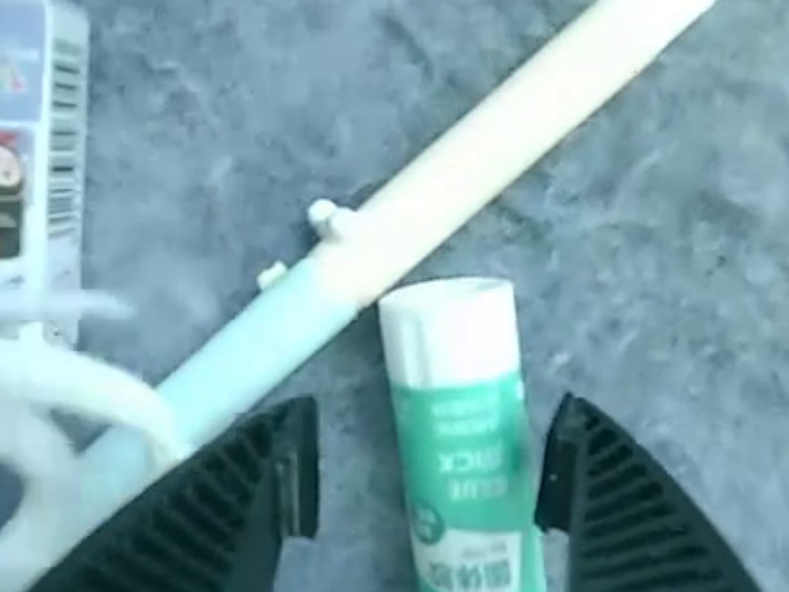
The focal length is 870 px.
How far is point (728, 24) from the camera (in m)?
0.132
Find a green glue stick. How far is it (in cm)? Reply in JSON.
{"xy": [465, 461], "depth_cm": 12.1}
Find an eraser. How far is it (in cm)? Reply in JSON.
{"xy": [6, 153], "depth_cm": 11.9}
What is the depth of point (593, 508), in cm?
10.0
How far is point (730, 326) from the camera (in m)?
0.136
